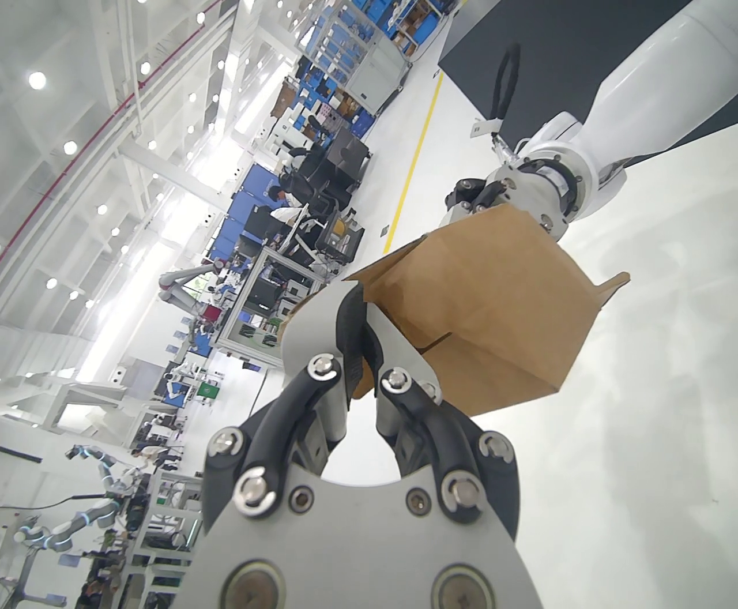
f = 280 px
Tell me how far into the scene the spot at x=437, y=111 sits, measured from the camera. (in m) Digits only.
3.05
Does the spot at x=433, y=103 lie beyond 6 m of the camera? True or false?
False
how far is the spot at x=437, y=111 from the spot at x=433, y=103 in real life
(in m) Digits only.
0.31
Between the spot at x=624, y=558 and the spot at x=194, y=507, how far is it? (in m) Digits only.
4.19
